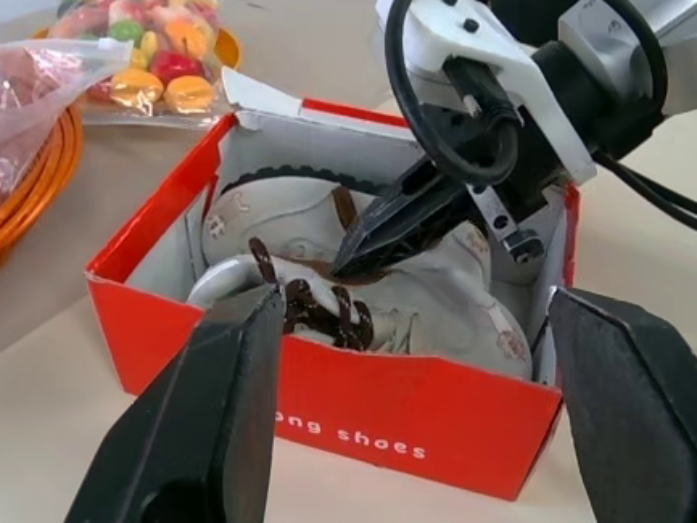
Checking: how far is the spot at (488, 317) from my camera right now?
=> Approx. 267mm
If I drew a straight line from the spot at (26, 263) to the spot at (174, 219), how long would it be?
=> Approx. 110mm
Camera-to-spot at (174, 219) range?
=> Approx. 302mm
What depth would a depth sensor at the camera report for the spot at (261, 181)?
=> Approx. 318mm
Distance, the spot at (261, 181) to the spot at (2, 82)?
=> Approx. 144mm
